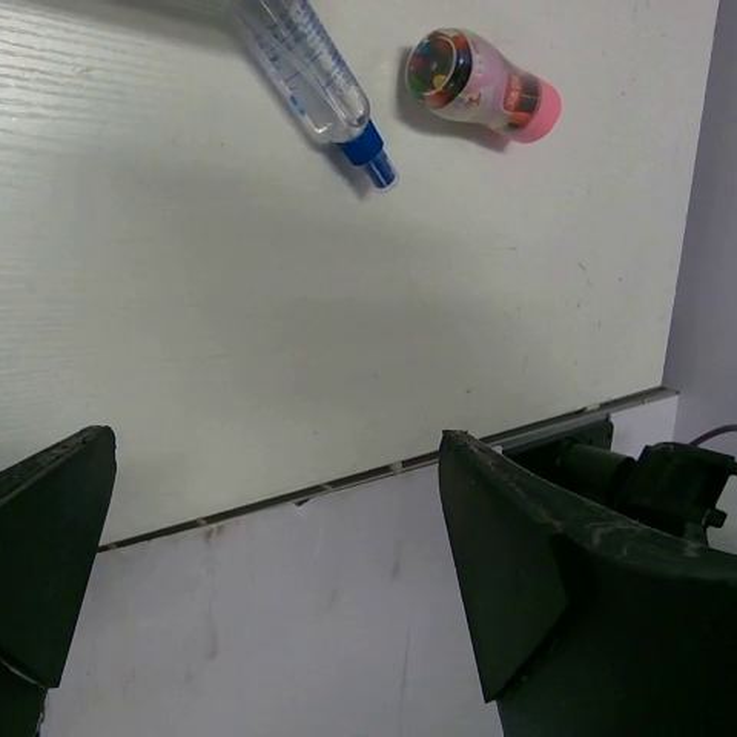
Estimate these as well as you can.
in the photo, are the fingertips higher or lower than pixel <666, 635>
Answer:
In the photo, the fingertips appear higher than pixel <666, 635>.
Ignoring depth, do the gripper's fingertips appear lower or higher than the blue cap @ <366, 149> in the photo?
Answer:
The gripper's fingertips are lower in the photo.
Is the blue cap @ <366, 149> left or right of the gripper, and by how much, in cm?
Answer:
My estimate is 4.4 centimeters to the right.
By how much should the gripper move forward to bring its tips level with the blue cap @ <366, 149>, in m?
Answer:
0.232 meters ahead.
